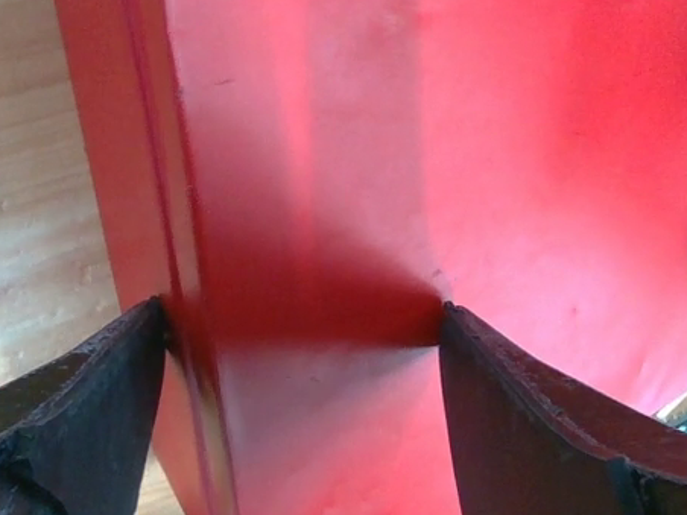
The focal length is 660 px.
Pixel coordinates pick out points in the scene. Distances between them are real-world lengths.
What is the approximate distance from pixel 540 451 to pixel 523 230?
0.238ft

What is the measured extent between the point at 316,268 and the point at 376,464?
2.34 inches

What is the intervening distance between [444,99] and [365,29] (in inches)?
0.91

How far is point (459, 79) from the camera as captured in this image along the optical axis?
0.398 feet

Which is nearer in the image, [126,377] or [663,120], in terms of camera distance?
[126,377]

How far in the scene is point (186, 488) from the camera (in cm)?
16.5

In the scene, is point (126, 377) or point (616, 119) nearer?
point (126, 377)

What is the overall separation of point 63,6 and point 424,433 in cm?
12.7

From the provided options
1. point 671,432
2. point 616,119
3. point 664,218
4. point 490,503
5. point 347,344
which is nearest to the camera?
point 671,432

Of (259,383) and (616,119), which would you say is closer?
(259,383)

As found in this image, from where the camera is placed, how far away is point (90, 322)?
18.0cm

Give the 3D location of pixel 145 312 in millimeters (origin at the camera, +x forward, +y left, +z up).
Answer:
(130, 40, -11)

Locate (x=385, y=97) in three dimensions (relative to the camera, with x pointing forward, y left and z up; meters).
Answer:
(0.113, -0.007, 0.028)

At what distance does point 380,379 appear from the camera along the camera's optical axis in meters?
0.143

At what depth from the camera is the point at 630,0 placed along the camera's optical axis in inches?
5.50

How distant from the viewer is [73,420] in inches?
3.38

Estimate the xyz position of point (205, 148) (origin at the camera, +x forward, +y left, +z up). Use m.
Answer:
(0.097, 0.021, 0.016)

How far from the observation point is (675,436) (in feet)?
0.270

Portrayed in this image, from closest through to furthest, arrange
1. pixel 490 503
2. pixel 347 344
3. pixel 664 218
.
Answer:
pixel 490 503, pixel 347 344, pixel 664 218

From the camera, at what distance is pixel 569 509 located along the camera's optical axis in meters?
0.079

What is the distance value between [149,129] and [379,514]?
0.363ft

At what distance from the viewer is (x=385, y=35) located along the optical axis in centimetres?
10.8

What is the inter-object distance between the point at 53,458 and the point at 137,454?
4.1cm
